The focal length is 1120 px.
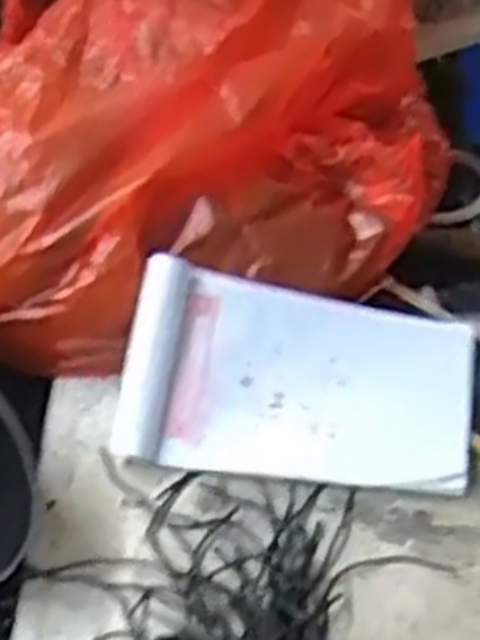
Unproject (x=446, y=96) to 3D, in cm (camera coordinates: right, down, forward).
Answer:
(19.1, -20.7, 108.9)

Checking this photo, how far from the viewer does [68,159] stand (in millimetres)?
731

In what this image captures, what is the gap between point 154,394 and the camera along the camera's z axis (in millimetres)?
724

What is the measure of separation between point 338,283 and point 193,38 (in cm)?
18.6

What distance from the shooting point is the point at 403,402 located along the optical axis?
0.747 m

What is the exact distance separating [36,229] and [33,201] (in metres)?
0.018

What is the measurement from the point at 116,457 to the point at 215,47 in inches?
10.56

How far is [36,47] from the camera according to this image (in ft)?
2.411

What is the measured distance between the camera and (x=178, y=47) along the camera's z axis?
2.392ft

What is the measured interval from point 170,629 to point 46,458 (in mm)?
159

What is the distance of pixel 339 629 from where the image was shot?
65.2cm

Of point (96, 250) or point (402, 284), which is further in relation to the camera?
point (402, 284)

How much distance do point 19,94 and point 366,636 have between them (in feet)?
1.297

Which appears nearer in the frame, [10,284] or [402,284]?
[10,284]

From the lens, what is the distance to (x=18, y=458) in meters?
0.648

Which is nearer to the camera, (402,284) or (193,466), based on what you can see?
(193,466)

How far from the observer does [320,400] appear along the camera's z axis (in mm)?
748

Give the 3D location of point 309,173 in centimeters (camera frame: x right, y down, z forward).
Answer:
(4.7, -9.9, 78.4)

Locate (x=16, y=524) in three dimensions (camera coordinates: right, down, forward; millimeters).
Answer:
(-125, 115, 616)

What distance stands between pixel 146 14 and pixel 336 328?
0.787 feet

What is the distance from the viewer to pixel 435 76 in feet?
3.542
